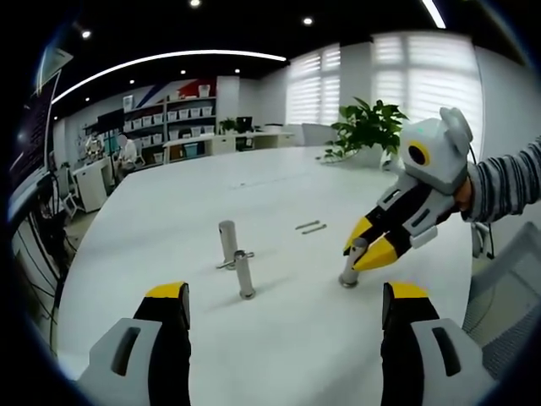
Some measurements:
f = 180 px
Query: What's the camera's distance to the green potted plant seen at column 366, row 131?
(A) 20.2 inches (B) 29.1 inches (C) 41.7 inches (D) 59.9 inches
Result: (B)
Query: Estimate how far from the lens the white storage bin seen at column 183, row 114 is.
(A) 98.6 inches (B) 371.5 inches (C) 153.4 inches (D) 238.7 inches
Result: (C)
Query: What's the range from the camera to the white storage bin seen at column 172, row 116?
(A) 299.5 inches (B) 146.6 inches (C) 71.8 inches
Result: (B)
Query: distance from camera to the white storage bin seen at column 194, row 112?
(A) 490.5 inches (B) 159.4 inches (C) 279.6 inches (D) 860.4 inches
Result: (B)
